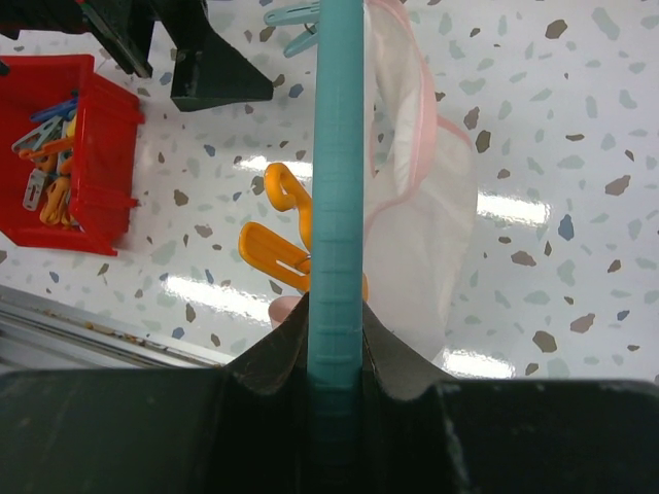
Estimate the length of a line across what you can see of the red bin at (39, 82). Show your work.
Actual size ≈ 18.1 cm
Edges: (72, 56), (72, 249)
Size in pixels = 249 - 56 = 193 px
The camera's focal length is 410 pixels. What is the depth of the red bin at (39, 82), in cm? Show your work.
Distance from the camera = focal length * actual size / size in pixels = 410 * 18.1 / 193 = 38.5 cm
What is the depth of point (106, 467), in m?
0.030
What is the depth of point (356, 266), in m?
0.083
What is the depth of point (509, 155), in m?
0.355
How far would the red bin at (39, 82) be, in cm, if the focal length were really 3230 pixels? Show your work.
Distance from the camera = focal length * actual size / size in pixels = 3230 * 18.1 / 193 = 302.9 cm
